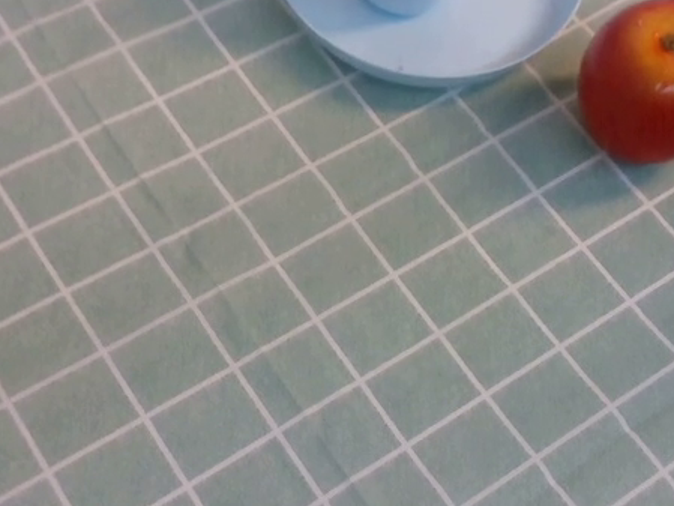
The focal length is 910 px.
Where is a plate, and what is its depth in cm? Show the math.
Location: (485, 27)
Endpoints: (306, 31), (559, 31)
Span in the image = 559 − 306 = 253 px
Physical span ≈ 14.5 cm
Depth = focal length × physical span ÷ span in the image = 910 × 14.5 ÷ 253 = 52.2 cm
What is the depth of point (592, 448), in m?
0.445
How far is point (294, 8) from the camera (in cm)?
52.0
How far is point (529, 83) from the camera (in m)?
0.535
